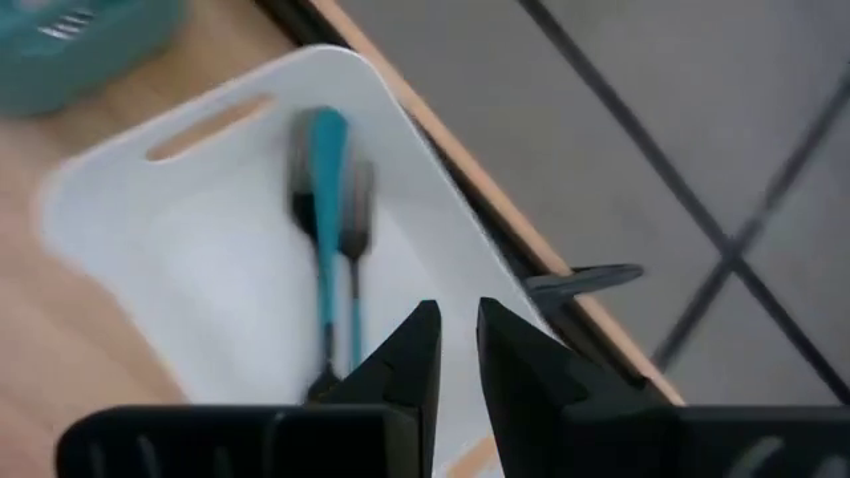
### Lateral offset, tool tip to the teal bin near <72, 41>?
6.2 inches left

### How far vertically does the teal bin near <72, 41> sit from the gripper's forward line, in the gripper's own frame?
2.8 inches up

### how far do I still have to push forward to be even with the teal bin near <72, 41>
4.0 inches

